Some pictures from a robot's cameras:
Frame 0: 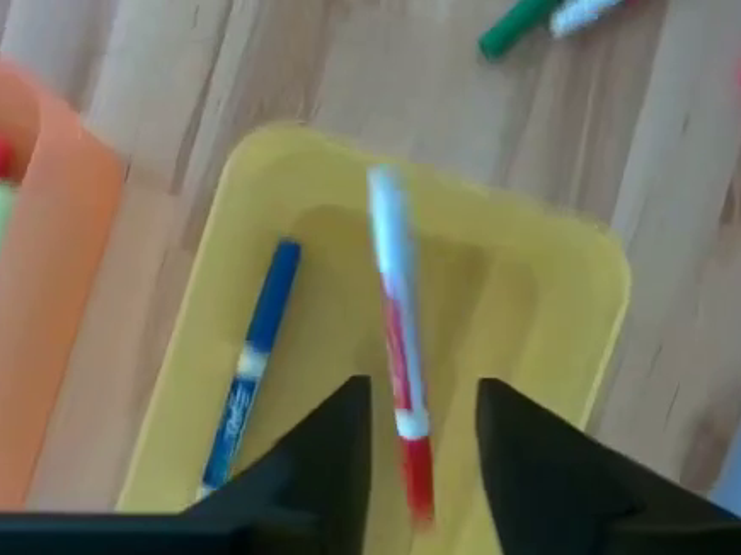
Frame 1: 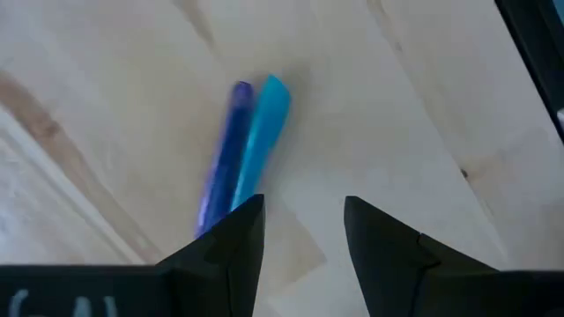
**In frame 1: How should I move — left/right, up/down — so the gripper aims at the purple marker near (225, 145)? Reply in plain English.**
Roughly 4.1 cm to the left and 1.3 cm up.

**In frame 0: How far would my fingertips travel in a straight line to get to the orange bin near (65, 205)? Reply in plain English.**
15.4 cm from the fingertips.

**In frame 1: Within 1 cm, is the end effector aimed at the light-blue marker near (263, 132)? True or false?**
False

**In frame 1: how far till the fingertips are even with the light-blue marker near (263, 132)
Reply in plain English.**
That'd be 4.4 cm.

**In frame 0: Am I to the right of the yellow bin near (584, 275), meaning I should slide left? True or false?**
False

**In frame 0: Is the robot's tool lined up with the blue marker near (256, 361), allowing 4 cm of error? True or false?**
False

